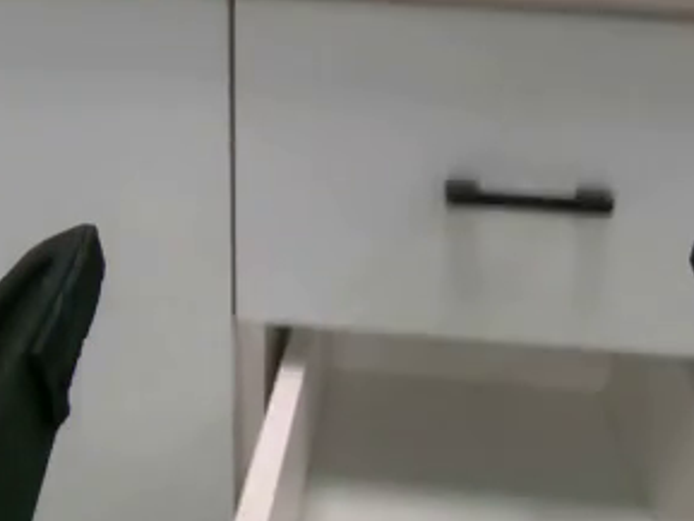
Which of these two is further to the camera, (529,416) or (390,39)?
(529,416)

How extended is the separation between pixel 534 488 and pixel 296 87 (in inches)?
15.57

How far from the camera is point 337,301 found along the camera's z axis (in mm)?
533

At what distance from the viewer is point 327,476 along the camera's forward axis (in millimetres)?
656

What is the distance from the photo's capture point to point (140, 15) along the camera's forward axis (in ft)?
1.541

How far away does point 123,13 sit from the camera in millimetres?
470

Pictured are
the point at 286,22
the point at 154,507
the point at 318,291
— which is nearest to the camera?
the point at 286,22

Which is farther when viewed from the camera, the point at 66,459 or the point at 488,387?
the point at 488,387

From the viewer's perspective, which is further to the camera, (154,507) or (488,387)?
(488,387)

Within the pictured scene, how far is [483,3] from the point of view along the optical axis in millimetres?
444

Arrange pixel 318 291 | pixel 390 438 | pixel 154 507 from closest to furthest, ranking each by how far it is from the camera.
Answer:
pixel 318 291 → pixel 154 507 → pixel 390 438

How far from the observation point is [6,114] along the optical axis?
49.9 cm

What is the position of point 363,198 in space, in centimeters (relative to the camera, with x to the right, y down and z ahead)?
(1.0, -3.9, 50.5)

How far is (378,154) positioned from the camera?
1.620 feet

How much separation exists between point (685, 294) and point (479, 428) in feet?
0.875

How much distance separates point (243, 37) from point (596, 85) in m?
0.210

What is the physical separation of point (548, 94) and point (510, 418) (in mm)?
364

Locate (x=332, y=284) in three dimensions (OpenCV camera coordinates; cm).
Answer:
(-1.0, 1.7, 52.8)

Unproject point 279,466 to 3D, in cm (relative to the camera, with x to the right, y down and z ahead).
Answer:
(-4.1, 12.3, 46.5)

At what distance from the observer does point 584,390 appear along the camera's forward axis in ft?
2.557

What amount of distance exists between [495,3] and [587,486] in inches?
16.61

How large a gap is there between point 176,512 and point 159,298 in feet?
0.600

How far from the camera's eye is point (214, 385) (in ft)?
1.846
